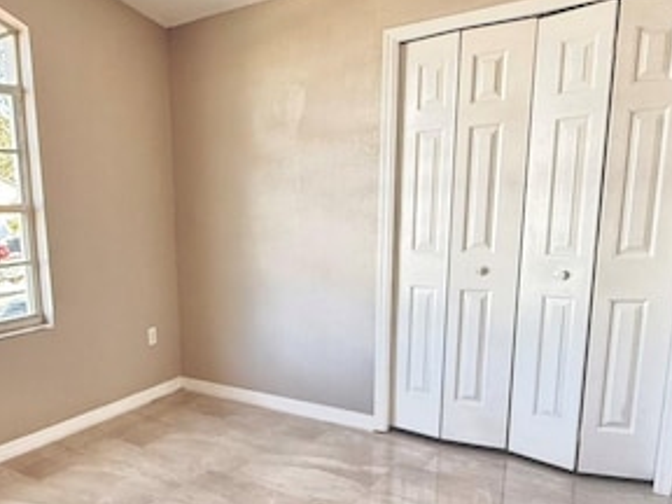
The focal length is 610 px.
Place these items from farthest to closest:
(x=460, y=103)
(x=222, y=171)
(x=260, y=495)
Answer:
(x=222, y=171)
(x=460, y=103)
(x=260, y=495)

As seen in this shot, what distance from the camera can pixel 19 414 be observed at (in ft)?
9.54

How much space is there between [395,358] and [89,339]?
5.81 feet

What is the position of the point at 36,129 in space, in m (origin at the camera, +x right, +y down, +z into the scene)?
(-1.60, -0.66, 3.03)

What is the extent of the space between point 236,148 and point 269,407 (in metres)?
1.65

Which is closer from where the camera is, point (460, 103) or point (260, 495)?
point (260, 495)

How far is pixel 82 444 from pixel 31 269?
1034 mm

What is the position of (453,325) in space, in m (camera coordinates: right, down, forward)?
(0.56, 0.40, 3.37)

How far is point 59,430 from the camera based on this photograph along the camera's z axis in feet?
10.3

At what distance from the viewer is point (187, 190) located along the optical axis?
4008 mm

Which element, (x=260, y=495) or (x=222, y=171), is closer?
(x=260, y=495)

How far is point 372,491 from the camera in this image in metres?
2.83

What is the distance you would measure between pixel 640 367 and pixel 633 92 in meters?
1.16

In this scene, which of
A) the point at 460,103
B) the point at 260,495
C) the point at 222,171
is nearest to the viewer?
the point at 260,495

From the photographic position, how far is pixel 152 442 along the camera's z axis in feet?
10.5

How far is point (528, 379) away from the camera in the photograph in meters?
3.22

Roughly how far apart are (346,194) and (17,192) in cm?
181

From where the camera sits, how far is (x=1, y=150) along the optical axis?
2910 mm

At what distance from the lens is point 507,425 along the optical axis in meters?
3.28

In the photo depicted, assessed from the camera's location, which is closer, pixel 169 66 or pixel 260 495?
pixel 260 495

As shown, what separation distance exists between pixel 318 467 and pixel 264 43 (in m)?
2.41

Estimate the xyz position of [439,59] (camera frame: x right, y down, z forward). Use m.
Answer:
(0.44, -0.91, 3.32)

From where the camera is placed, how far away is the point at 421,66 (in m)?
3.37
